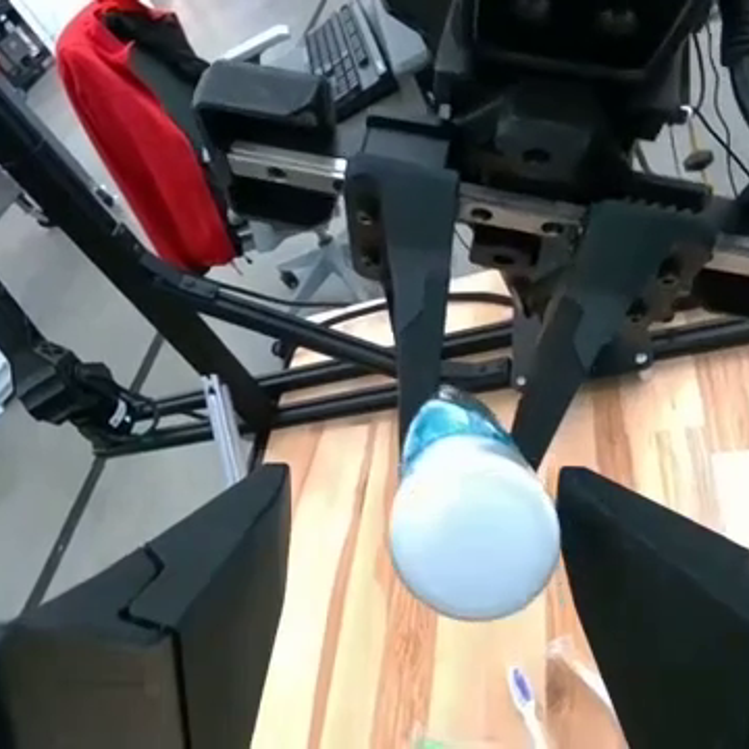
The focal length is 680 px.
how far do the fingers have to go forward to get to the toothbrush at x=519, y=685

Approximately 11 inches

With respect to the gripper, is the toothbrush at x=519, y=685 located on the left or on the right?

Right

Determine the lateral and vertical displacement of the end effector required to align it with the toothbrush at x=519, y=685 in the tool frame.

Right 4 inches, then down 13 inches

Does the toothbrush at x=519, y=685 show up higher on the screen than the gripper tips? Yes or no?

No

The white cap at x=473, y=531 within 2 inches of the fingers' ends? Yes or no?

Yes

